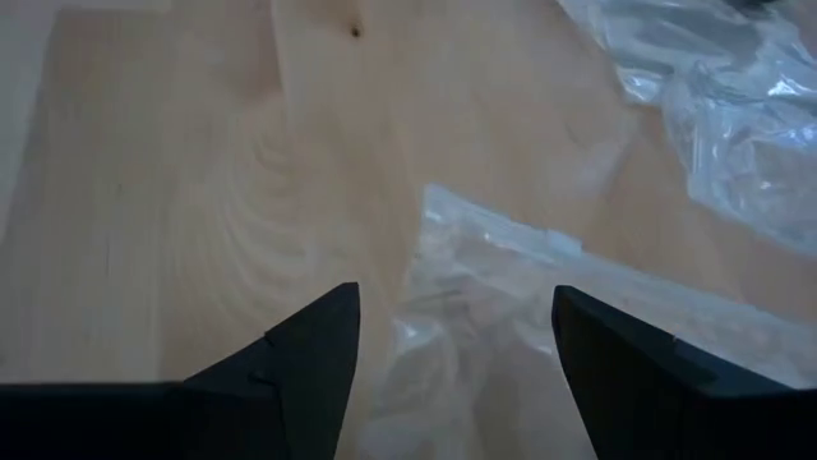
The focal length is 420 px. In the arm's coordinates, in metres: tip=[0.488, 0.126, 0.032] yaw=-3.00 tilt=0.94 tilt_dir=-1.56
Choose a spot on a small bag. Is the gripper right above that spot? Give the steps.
Small bag: pixel (485, 318)
Where the gripper would land: (428, 340)
Error right in the image ≈ 0.020 m
Error up in the image ≈ 0.008 m
Image right, in the arm's axes = (cos(yaw), sin(yaw)) = (cos(-3.00), sin(-3.00)) = (-0.990, -0.141)
Image up, in the arm's axes = (-sin(yaw), cos(yaw)) = (0.141, -0.990)
Move = error right × image right + error up × image up = 0.020 × (-0.990, -0.141) + 0.008 × (0.141, -0.990) = (-0.019, -0.011) m
Target = tip + move = (0.488, 0.126) + (-0.019, -0.011) = (0.469, 0.115) m
Distance to move = √((-0.019)² + (-0.011)²) = 0.022 m
Lined up (within 0.02 m)? 0.022 ≥ 0.02, so no
